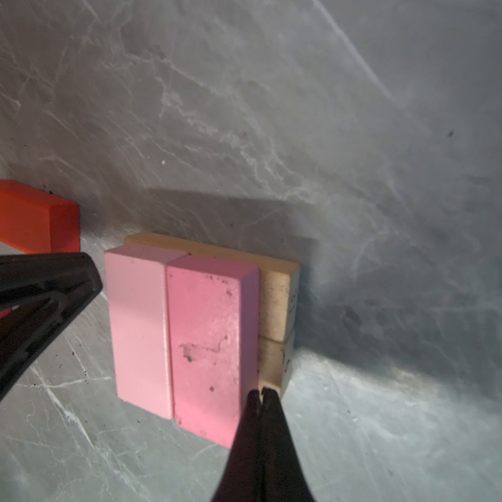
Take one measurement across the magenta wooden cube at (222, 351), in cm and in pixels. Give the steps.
Actual size ≈ 3.1 cm
Endpoints: (171, 351), (257, 351)
Size in the image = 257 - 171 = 86 px
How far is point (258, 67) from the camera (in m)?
0.10
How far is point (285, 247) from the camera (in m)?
0.11
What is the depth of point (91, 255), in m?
0.15
